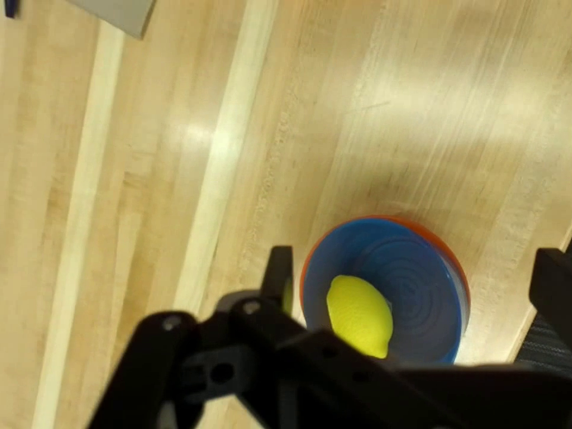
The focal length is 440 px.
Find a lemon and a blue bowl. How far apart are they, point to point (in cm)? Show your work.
Lemon: pixel (357, 304), depth ≈ 30.6 cm
Blue bowl: pixel (370, 249), depth ≈ 30.9 cm
Difference across the image ≈ 4.0 cm
Depth difference = 30.9 − 30.6 = 0.3 cm
Distance = √(difference across the image² + depth difference²) = √(4.0² + 0.3²) = 4.0 cm
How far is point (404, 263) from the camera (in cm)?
30.3
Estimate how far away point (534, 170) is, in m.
0.31
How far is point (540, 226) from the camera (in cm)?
31.6
